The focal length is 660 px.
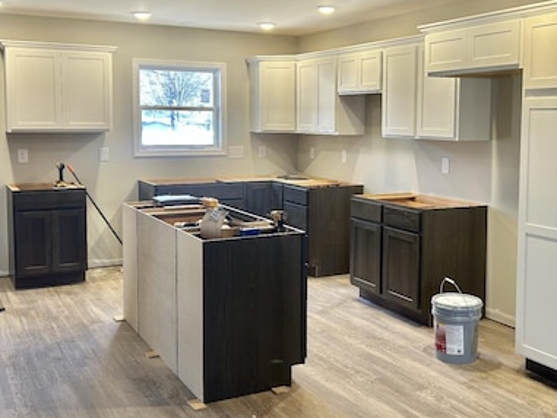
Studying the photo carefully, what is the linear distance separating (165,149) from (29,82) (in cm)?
156

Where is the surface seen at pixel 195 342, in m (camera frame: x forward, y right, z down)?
(3.66, -0.45, 0.72)

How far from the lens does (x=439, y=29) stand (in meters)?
4.45

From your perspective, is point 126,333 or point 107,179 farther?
point 107,179

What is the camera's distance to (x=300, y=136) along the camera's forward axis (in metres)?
7.65

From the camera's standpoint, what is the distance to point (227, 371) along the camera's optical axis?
3641mm

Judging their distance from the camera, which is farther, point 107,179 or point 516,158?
point 107,179

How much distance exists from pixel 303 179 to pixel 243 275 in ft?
11.7

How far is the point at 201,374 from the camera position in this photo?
361cm

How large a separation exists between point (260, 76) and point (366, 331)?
3.38m

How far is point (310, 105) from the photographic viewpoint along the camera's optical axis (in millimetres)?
6772

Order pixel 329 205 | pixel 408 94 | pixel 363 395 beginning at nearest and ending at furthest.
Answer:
pixel 363 395 < pixel 408 94 < pixel 329 205

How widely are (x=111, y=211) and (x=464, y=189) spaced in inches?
144

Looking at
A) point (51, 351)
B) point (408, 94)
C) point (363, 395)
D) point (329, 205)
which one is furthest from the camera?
point (329, 205)

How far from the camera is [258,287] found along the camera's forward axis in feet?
12.0

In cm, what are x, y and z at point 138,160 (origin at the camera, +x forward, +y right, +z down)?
(699, -146, -52)

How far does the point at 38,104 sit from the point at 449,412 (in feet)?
15.0

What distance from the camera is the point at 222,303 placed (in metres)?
3.56

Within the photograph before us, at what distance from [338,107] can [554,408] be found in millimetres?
3659

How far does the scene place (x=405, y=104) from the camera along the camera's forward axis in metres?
5.34

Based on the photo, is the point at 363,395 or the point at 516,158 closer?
the point at 363,395

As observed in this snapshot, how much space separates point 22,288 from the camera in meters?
6.09

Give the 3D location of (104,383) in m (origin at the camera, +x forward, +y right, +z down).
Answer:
(3.93, -0.99, 1.00)
